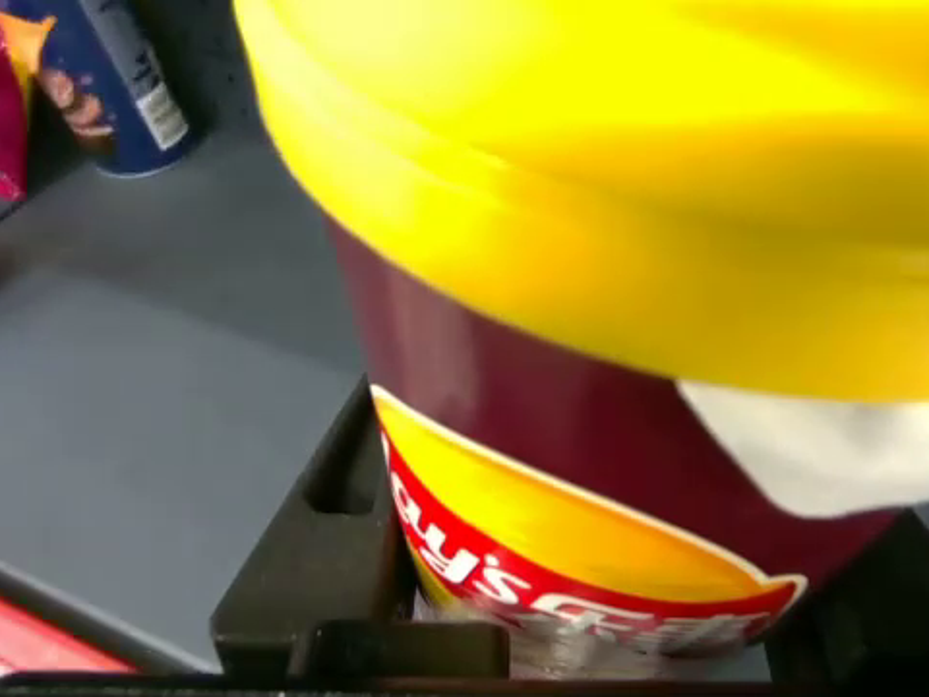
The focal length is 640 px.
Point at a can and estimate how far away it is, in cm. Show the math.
Pixel: (93, 60)
Edge pixels: (52, 99), (149, 44)
Apparent span = sqrt((149 - 52)^2 + (99 - 44)^2) = 112 px
Actual span: about 6.0 cm
Distance from the camera = focal length * actual span / apparent span = 640 * 6.0 / 112 = 34.3 cm
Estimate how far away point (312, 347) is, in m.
0.312
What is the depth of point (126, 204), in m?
0.373
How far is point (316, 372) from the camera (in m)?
0.302
